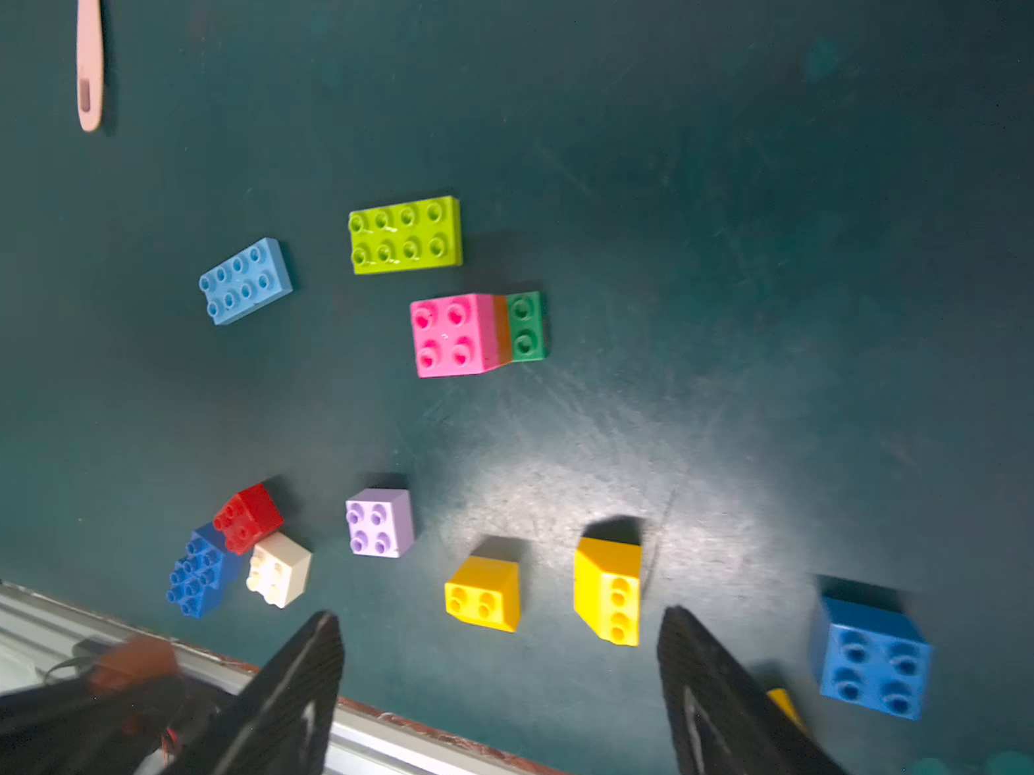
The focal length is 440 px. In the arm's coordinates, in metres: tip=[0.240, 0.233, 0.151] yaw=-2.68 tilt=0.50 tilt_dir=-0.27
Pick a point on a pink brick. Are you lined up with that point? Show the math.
Pink brick: at (460, 324)
Spot straight below the gripper: (596, 459)
Offset right in the image: about -0.050 m
Offset up in the image: about 0.063 m
Image right, in the arm's axes = (cos(yaw), sin(yaw)) = (cos(-2.68), sin(-2.68)) = (-0.895, -0.445)
Image up, in the arm's axes = (-sin(yaw), cos(yaw)) = (0.445, -0.895)
Move = offset right * image right + offset up * image up = -0.050 * (-0.895, -0.445) + 0.063 * (0.445, -0.895) = (0.073, -0.034) m
New position = tip + move = (0.240, 0.233) + (0.073, -0.034) = (0.313, 0.199) m
Length of the move = sqrt(0.073^2 + (-0.034)^2) = 0.081 m
Lined up (within 0.02 m)? 0.081 >= 0.02, so no
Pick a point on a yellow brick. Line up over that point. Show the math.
Yellow brick: at (482, 590)
Spot straight below the gripper: (596, 459)
Offset right in the image: about -0.051 m
Offset up in the image: about -0.064 m
Image right, in the arm's axes = (cos(yaw), sin(yaw)) = (cos(-2.68), sin(-2.68)) = (-0.895, -0.445)
Image up, in the arm's axes = (-sin(yaw), cos(yaw)) = (0.445, -0.895)
Move = offset right * image right + offset up * image up = -0.051 * (-0.895, -0.445) + (-0.064) * (0.445, -0.895) = (0.017, 0.080) m
New position = tip + move = (0.240, 0.233) + (0.017, 0.080) = (0.257, 0.313) m
Length of the move = sqrt(0.017^2 + 0.080^2) = 0.082 m
Lined up already (within 0.02 m)? 0.082 >= 0.02, so no
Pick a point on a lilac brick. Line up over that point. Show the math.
Lilac brick: at (381, 522)
Spot straight below the gripper: (596, 459)
Offset right in the image: about -0.114 m
Offset up in the image: about -0.041 m
Image right, in the arm's axes = (cos(yaw), sin(yaw)) = (cos(-2.68), sin(-2.68)) = (-0.895, -0.445)
Image up, in the arm's axes = (-sin(yaw), cos(yaw)) = (0.445, -0.895)
Move = offset right * image right + offset up * image up = -0.114 * (-0.895, -0.445) + (-0.041) * (0.445, -0.895) = (0.084, 0.087) m
New position = tip + move = (0.240, 0.233) + (0.084, 0.087) = (0.324, 0.320) m
Length of the move = sqrt(0.084^2 + 0.087^2) = 0.121 m
Lined up already (within 0.02 m)? 0.121 >= 0.02, so no
